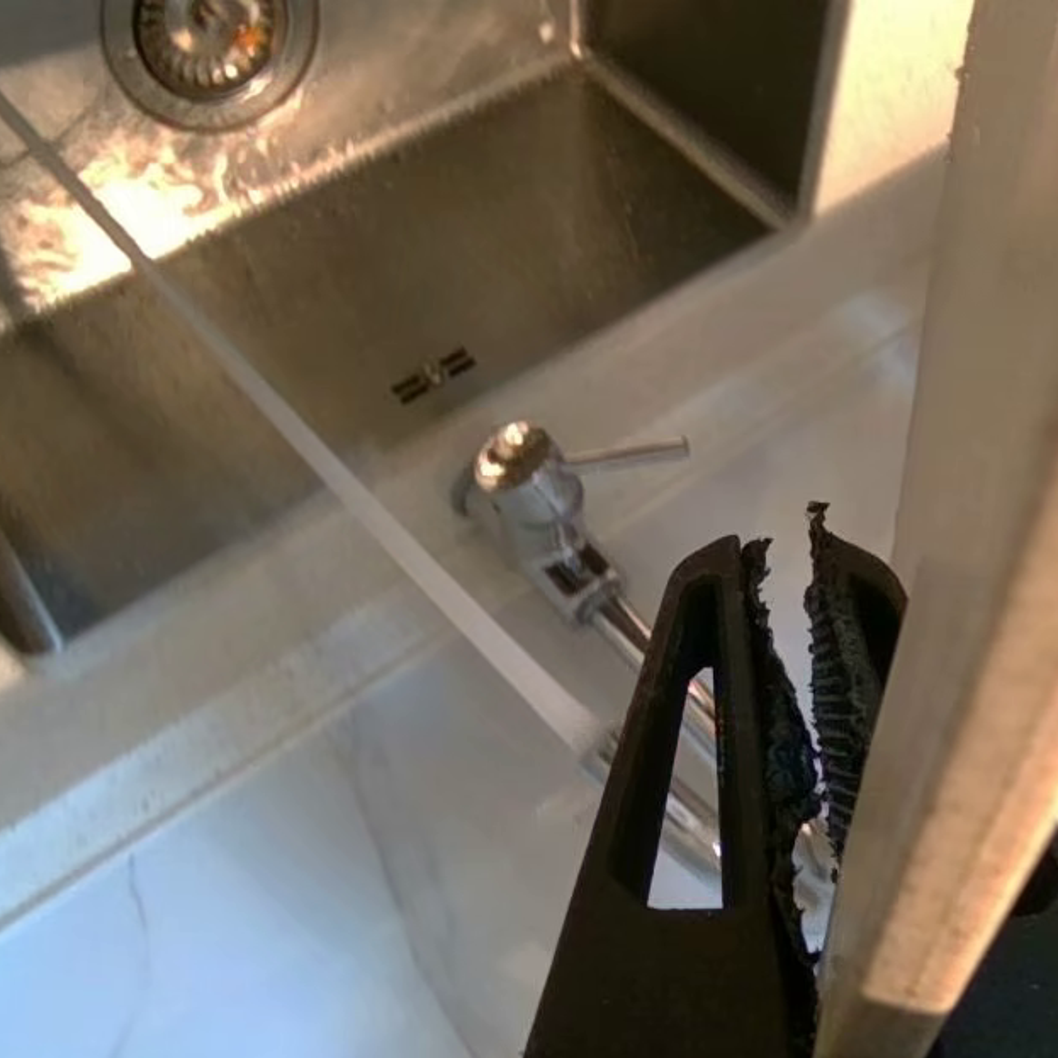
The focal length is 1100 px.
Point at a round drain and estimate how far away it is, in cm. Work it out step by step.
Pixel: (209, 56)
Opposite edges: (111, 64), (308, 64)
Size in the image = 308 - 111 = 197 px
Real size ≈ 10.6 cm
Distance = focal length × real size / size in the image = 1100 × 10.6 / 197 = 59.2 cm
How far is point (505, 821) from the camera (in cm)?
60.6
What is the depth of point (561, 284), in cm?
66.5
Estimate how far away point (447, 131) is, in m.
0.716
